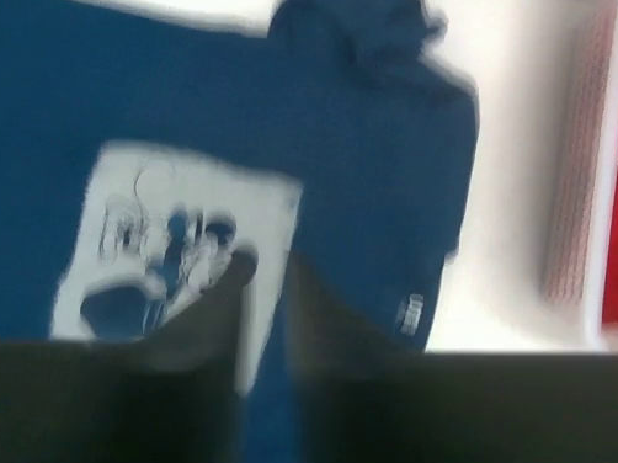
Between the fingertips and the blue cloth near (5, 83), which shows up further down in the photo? The fingertips.
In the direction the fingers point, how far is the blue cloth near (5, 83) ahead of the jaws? Approx. 26.5 cm.
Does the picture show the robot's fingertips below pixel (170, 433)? No.
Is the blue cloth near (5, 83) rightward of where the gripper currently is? No
